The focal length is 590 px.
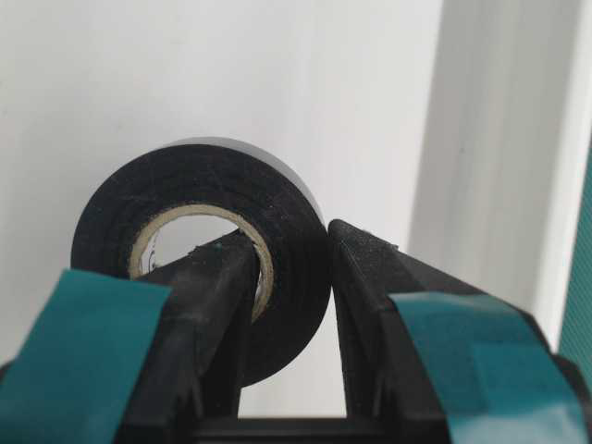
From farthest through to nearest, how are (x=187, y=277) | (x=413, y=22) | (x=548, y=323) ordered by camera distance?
(x=413, y=22) → (x=548, y=323) → (x=187, y=277)

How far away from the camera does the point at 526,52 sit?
18.4 centimetres

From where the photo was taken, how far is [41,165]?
214mm

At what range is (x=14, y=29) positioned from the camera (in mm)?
212

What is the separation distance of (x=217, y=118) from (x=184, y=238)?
0.044 meters

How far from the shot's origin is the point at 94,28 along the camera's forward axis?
0.696 ft

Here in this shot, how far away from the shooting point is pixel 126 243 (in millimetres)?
140

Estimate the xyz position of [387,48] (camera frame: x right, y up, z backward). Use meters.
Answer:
(0.035, 0.060, -0.208)

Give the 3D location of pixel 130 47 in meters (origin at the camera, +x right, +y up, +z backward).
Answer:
(-0.057, 0.061, -0.212)

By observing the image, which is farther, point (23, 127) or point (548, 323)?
point (23, 127)

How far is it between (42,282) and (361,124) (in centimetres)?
13.0

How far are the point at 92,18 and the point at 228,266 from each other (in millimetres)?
134

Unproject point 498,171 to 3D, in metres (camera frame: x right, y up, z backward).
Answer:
(0.068, 0.015, -0.192)

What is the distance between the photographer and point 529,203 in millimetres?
176

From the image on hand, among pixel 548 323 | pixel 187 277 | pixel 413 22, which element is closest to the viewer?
pixel 187 277

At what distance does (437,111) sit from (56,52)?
0.454 feet

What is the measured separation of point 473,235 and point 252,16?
10.9 centimetres

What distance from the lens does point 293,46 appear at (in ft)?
0.687

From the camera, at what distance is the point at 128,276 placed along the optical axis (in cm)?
14.2

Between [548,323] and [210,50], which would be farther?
[210,50]

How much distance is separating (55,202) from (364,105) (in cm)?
11.7

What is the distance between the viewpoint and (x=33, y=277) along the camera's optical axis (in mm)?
216

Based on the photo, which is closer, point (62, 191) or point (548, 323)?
point (548, 323)
